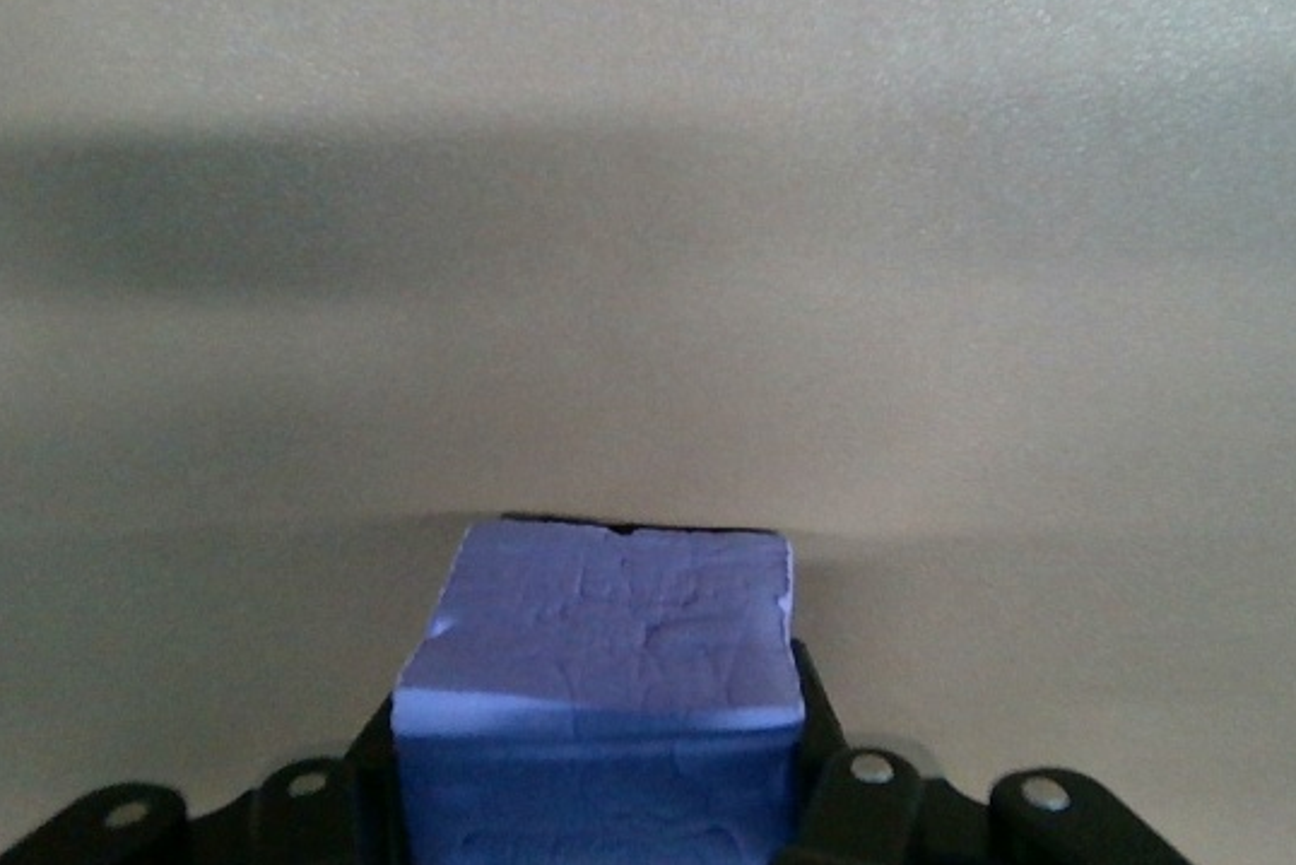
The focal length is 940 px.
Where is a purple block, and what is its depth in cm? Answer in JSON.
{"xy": [598, 707], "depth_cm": 11.7}
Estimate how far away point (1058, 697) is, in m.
0.181
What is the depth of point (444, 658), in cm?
12.6
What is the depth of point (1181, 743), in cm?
18.2
